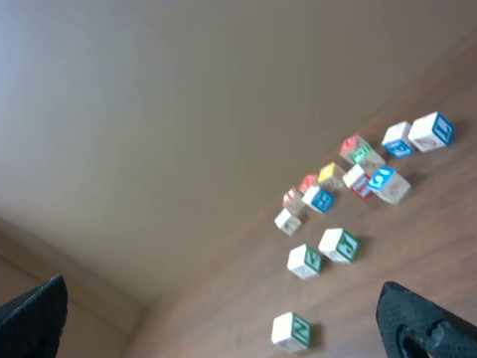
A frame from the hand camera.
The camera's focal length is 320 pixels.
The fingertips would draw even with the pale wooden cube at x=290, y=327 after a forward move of 18.5 centimetres.
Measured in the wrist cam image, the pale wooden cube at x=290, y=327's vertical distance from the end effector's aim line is 22.9 centimetres down.
